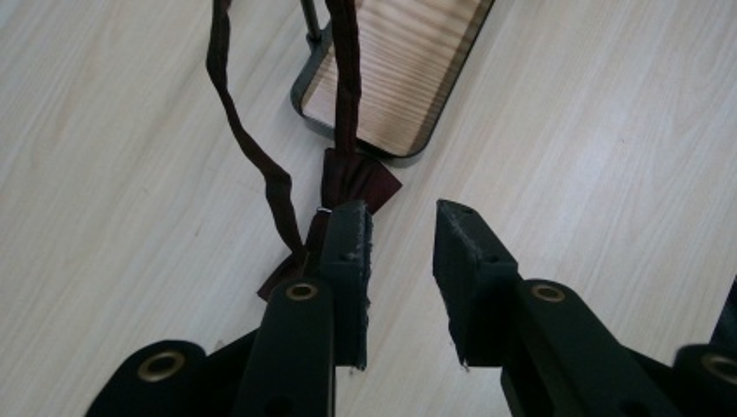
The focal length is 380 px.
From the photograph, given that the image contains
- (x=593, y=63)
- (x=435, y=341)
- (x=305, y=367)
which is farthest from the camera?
(x=593, y=63)

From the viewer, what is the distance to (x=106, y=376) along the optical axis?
0.26 meters

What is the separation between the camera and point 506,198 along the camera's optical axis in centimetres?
26.6

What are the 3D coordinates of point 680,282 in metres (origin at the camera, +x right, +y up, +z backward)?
(0.211, -0.050, -0.253)

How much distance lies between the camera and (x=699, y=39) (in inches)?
10.84

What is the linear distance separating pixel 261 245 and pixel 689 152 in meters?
0.31

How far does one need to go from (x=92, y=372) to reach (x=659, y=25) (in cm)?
48.3

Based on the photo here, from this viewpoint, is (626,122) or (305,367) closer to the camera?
(305,367)

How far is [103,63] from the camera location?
297 mm

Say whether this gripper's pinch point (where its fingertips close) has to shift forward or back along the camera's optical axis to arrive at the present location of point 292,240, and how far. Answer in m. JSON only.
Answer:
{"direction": "forward", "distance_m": 0.151}

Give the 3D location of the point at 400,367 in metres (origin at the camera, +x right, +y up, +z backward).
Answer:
(0.021, -0.107, -0.253)

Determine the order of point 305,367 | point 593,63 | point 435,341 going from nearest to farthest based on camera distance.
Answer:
point 305,367
point 435,341
point 593,63

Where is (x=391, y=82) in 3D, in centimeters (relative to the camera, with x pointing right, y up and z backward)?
(1.7, 9.2, -27.3)

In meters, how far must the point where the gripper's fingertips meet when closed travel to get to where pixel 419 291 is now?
0.16

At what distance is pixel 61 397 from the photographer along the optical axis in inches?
10.35

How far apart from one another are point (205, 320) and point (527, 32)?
1.041 feet

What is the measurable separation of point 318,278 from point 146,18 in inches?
12.82

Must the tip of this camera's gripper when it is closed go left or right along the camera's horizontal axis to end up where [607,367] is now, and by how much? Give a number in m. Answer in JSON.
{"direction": "right", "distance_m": 0.024}

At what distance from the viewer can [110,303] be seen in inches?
10.62

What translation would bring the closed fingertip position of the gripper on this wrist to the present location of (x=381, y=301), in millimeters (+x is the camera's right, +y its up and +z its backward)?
(-1, -56, -146)

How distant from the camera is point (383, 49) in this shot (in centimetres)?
27.7

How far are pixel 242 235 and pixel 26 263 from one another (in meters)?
0.16

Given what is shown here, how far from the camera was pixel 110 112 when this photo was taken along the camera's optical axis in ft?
0.95

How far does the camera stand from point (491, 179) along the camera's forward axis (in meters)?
0.27

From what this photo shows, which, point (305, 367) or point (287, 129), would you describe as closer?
point (305, 367)

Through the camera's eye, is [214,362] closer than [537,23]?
Yes

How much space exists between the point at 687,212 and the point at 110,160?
0.42 meters
